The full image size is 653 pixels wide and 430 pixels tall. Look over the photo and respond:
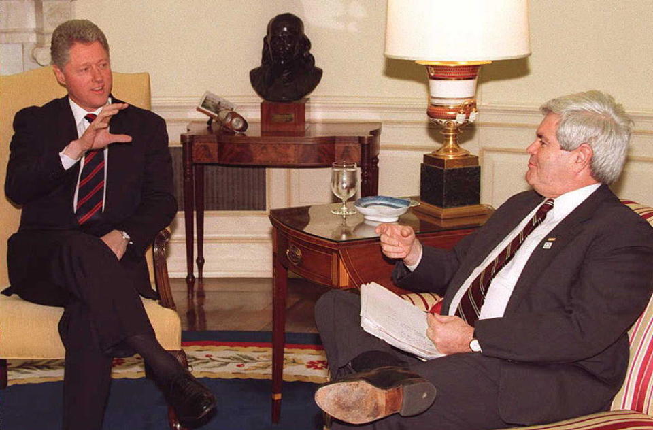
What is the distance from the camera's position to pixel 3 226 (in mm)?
3041

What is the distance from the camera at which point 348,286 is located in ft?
8.55

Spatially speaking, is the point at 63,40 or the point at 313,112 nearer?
the point at 63,40

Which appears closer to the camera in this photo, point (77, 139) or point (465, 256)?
point (465, 256)

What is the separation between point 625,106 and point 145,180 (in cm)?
226

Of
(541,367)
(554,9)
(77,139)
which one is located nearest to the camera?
(541,367)

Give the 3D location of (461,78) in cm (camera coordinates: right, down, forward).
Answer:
(45, -45, 279)

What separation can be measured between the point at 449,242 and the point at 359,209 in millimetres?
315

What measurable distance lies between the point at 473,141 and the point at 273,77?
1.11 m

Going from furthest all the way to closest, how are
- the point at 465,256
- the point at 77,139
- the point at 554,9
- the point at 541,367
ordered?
the point at 554,9
the point at 77,139
the point at 465,256
the point at 541,367

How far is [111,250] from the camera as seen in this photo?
2752 mm

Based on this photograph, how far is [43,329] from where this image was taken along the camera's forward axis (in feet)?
8.73

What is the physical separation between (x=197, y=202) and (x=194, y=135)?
0.48 meters

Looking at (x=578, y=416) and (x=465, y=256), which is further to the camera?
(x=465, y=256)

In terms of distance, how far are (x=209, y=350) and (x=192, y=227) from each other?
940mm

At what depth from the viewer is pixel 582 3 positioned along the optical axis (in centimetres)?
398

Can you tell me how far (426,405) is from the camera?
191 cm

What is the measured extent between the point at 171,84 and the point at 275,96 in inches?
27.8

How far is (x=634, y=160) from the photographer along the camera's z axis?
12.8ft

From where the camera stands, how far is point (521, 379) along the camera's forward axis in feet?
6.49

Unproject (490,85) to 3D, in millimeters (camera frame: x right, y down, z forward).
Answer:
(846, -670, 4336)

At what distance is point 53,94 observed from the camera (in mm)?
3188

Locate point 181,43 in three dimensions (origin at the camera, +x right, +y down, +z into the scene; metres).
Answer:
(-0.78, -0.93, 4.55)
